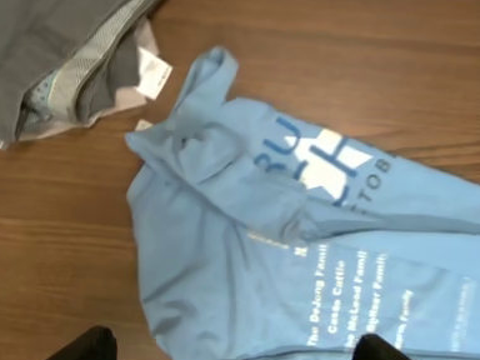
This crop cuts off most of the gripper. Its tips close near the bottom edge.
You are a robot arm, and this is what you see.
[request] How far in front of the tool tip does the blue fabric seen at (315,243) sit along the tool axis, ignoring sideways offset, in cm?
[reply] 28.4 cm.
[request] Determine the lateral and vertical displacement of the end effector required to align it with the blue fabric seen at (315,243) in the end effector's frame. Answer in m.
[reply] Right by 0.079 m, then down by 0.145 m.
